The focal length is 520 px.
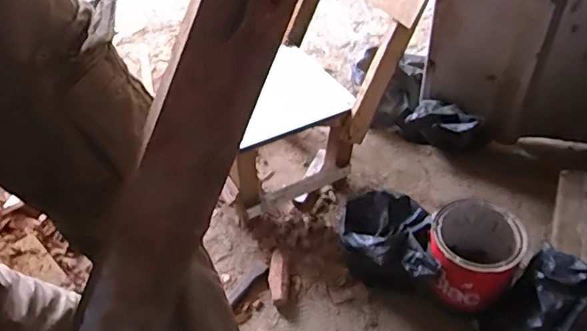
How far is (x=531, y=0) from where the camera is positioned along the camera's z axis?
3.186ft

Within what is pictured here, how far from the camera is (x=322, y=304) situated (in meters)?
0.965

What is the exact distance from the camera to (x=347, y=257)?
1.005 meters

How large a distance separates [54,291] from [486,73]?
95.6 centimetres

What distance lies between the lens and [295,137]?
1271 millimetres

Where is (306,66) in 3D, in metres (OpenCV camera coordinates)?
(0.028, -0.212, 1.110)

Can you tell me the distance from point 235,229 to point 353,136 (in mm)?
317

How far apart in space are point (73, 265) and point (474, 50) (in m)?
0.956

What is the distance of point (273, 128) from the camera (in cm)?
96.4

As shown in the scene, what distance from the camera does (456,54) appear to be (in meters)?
1.165

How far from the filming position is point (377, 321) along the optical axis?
93.4cm

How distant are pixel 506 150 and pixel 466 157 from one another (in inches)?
4.35

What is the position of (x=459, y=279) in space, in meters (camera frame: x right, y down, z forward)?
(0.272, 0.188, 0.851)

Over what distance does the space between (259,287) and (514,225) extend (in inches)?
18.65

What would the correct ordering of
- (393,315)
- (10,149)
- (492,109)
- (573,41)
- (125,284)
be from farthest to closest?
(492,109)
(573,41)
(393,315)
(10,149)
(125,284)

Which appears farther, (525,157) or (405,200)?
(525,157)

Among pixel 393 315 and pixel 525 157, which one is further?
pixel 525 157

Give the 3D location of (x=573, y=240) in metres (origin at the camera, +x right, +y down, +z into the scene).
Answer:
(0.516, 0.138, 0.952)

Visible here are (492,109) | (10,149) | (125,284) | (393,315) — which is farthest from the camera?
(492,109)

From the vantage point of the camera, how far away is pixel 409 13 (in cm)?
91.9

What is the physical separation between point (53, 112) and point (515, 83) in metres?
0.987

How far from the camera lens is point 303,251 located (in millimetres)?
1032
